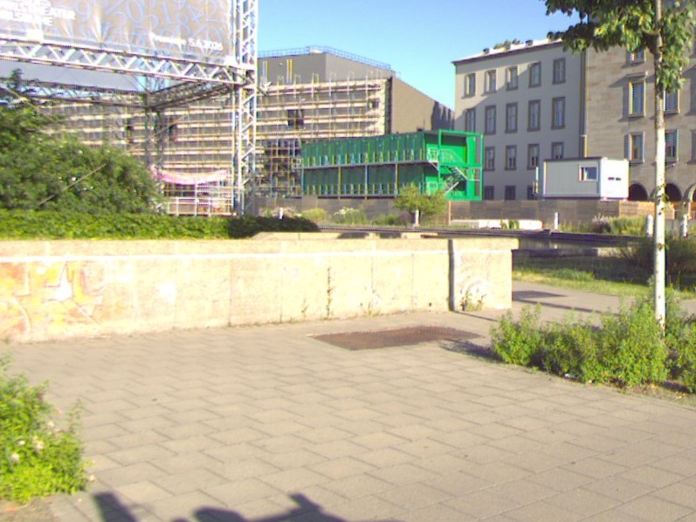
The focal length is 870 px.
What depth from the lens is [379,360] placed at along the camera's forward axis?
7.77 metres

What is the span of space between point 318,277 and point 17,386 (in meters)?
4.19

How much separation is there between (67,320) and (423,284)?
4.24 meters

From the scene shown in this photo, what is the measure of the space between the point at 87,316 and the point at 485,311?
476cm

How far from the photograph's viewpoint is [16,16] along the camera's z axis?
49.0 feet

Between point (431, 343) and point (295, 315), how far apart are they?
6.90ft

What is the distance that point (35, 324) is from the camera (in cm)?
886

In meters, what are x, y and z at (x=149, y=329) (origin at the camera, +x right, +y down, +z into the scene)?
(-1.97, 0.67, 9.43)

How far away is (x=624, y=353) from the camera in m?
6.96

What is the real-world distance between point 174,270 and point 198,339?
994 mm

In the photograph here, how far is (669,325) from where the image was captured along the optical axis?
8.06m

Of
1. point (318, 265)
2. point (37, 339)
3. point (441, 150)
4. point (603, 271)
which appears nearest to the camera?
point (37, 339)

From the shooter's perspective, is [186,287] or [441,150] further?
[441,150]

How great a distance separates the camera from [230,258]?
32.2ft

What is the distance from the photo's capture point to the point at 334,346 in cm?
846

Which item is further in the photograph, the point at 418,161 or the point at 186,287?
the point at 418,161

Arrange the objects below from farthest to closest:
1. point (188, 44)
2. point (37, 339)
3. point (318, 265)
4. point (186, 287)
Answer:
point (188, 44) → point (318, 265) → point (186, 287) → point (37, 339)

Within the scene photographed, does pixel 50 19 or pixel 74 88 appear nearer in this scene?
pixel 50 19

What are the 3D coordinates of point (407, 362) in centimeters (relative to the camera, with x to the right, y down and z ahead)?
(53, 85, 764)

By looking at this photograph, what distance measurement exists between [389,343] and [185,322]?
2.28m

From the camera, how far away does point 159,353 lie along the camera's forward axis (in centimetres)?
804

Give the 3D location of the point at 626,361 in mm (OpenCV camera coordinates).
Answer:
(2302, 814, 6952)

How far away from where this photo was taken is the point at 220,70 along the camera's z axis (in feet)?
57.7
